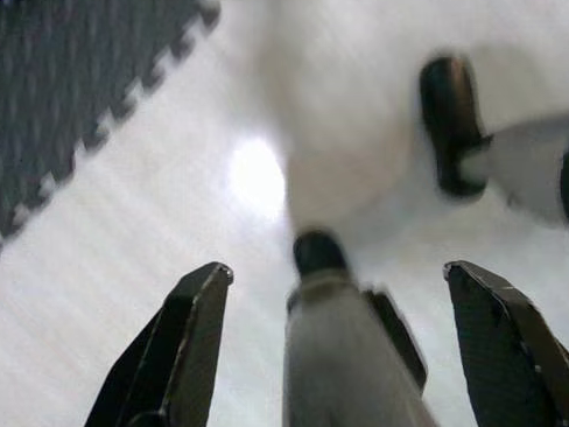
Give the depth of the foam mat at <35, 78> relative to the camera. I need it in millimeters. ~573 millimeters
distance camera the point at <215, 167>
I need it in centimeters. ~60 centimeters
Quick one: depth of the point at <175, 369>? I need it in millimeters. ~76 millimeters
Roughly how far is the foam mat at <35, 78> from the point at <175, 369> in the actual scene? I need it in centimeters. ~60 centimeters
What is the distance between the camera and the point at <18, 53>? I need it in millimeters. ~566 millimeters
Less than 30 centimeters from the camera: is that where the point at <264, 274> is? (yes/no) No
